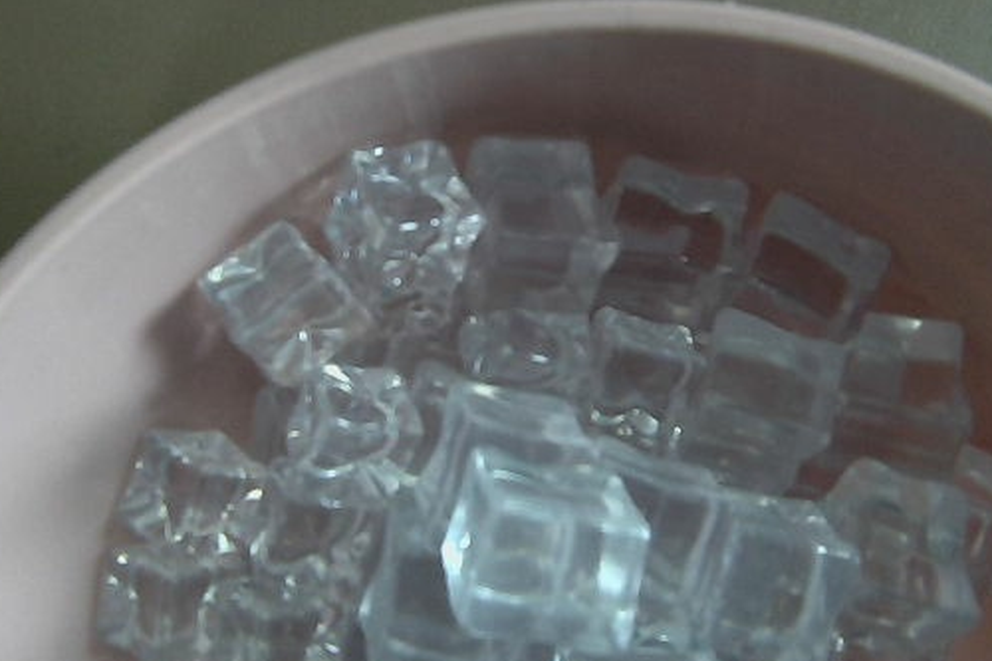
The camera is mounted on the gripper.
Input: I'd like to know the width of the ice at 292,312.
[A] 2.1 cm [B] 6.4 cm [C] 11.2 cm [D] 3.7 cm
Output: [A]
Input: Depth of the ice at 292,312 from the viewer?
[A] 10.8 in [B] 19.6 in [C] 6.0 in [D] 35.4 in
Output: [C]
